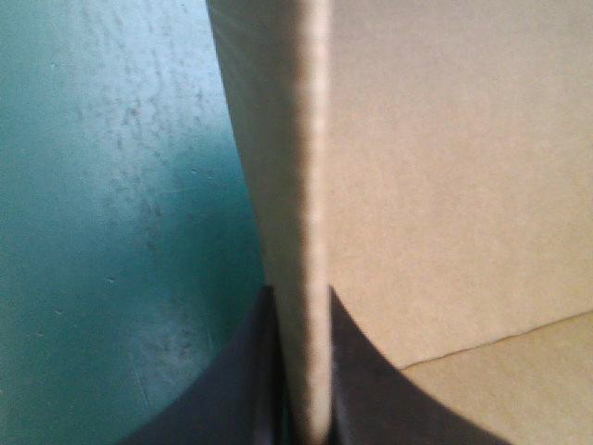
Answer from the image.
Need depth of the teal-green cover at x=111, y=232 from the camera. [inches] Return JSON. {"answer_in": 10.2}
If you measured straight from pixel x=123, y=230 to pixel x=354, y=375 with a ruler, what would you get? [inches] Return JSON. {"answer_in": 8.4}
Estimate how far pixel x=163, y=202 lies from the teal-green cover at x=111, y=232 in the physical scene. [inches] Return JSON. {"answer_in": 1.3}
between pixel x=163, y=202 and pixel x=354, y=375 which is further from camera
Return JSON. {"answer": "pixel x=163, y=202"}
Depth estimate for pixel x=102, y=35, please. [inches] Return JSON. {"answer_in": 10.5}
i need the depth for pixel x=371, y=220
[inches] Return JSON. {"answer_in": 7.1}
